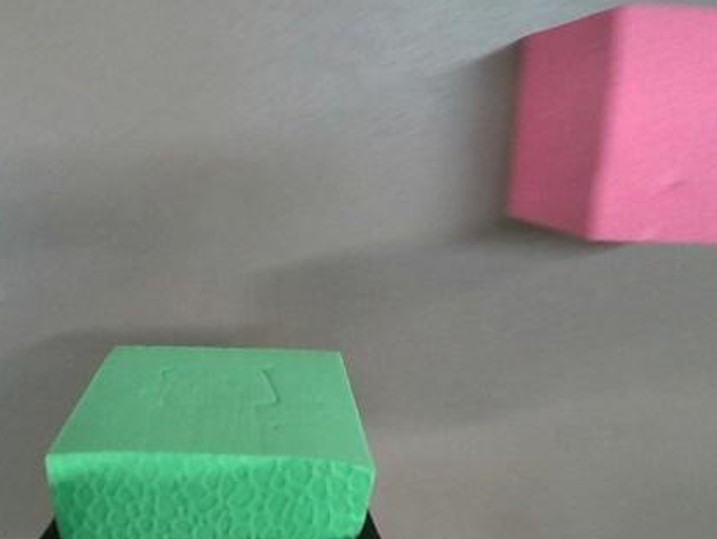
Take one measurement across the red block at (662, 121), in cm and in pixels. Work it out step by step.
Actual span ~ 6.0 cm
Edge pixels: (659, 243), (665, 6)
Apparent span = sqrt((665 - 659)**2 + (243 - 6)**2) = 237 px
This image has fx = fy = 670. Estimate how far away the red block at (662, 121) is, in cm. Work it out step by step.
Distance from the camera = focal length * actual span / apparent span = 670 * 6.0 / 237 = 17.0 cm
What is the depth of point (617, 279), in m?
0.240
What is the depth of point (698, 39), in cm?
16.8
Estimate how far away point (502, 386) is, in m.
0.247
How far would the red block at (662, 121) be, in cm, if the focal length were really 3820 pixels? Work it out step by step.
Distance from the camera = focal length * actual span / apparent span = 3820 * 6.0 / 237 = 96.7 cm
